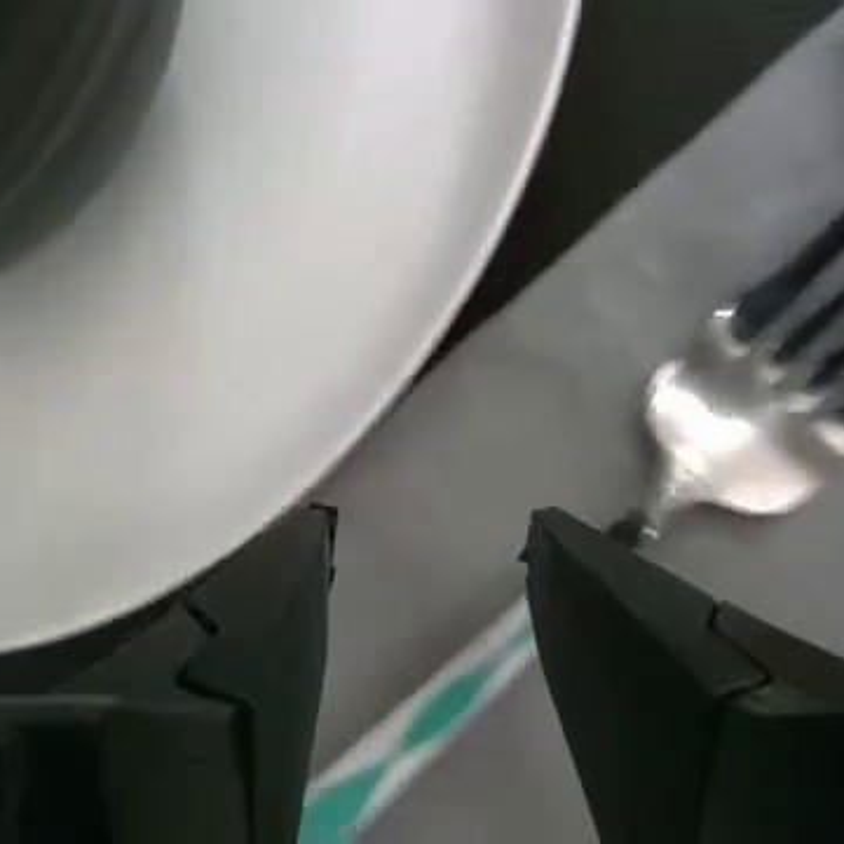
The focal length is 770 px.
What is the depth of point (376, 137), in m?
0.149
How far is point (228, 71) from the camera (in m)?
0.164
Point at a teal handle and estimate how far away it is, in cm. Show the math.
Location: (434, 690)
Edges: (399, 706), (444, 750)
Apparent size = √((444 − 399)² + (750 − 706)²) = 63 px
Physical size ≈ 1.1 cm
Depth = focal length × physical size / apparent size = 770 × 1.1 / 63 = 13.4 cm
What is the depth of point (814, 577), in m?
0.119
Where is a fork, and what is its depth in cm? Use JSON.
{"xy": [842, 329], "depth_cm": 11.9}
